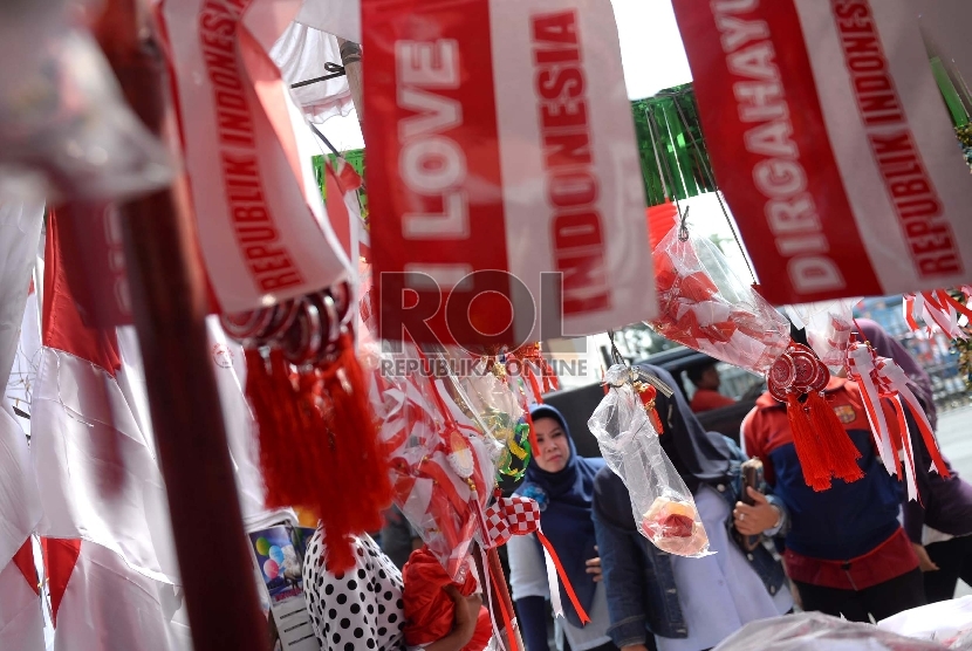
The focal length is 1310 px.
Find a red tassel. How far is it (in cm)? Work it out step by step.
Pixel: (351, 457)
Edge pixels: (347, 335), (351, 564)
Span in the image = √((351 − 347)² + (564 − 335)²) = 229 px
True span ≈ 15.4 cm
Distance = focal length × true span / span in the image = 1310 × 15.4 / 229 = 88.1 cm
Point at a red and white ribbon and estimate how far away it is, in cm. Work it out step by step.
Pixel: (897, 393)
Edge pixels: (860, 342), (917, 498)
Span in the image = √((917 − 860)² + (498 − 342)²) = 166 px
True span ≈ 16.0 cm
Distance = focal length × true span / span in the image = 1310 × 16.0 / 166 = 126.3 cm
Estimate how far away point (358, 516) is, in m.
0.872
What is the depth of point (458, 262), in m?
0.891
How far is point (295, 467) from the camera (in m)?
0.870
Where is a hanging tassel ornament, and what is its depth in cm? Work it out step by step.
Pixel: (315, 416)
Edge pixels: (285, 303), (353, 563)
Span in the image = √((353 − 285)² + (563 − 303)²) = 269 px
True span ≈ 18.1 cm
Distance = focal length × true span / span in the image = 1310 × 18.1 / 269 = 88.1 cm
